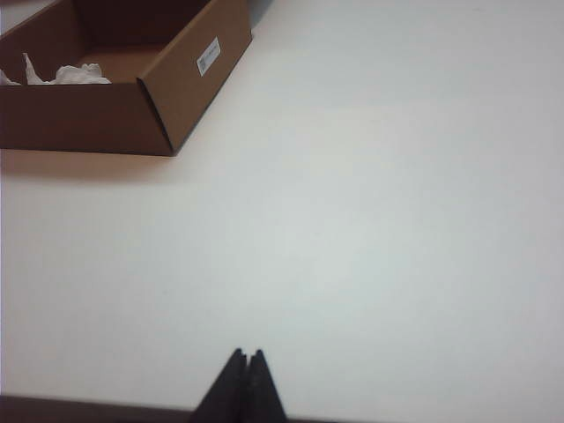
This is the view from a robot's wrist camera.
closer to camera: the surface at 362,126 or the surface at 174,351?

surface at 174,351

Say the depth of the paper box at 190,84. (in centimetres) Round it.

31

Work out how far the surface at 551,82 is from the camera's viewpoint. (in centimetres) Round it.

28

Estimate the camera's range to the surface at 208,251. (in centimetres) Round it.

23

